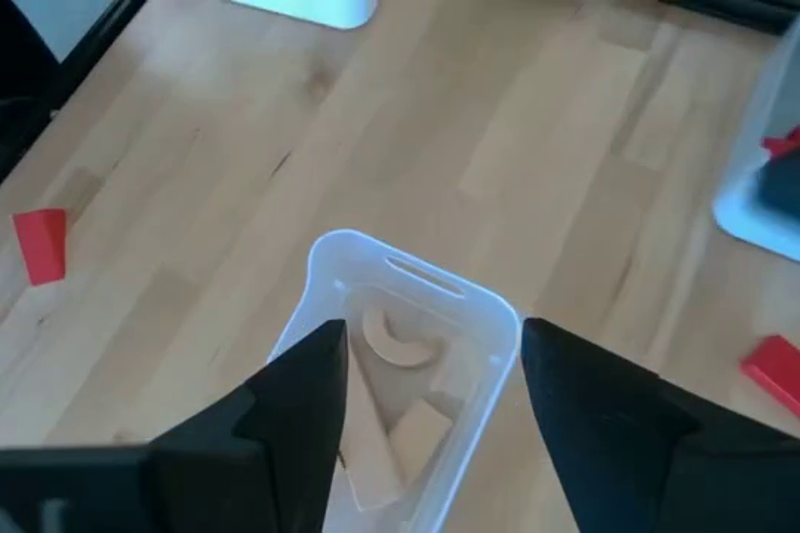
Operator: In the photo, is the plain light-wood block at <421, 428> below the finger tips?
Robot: yes
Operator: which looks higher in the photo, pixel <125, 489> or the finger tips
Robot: the finger tips
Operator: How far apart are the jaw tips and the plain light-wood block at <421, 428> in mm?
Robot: 233
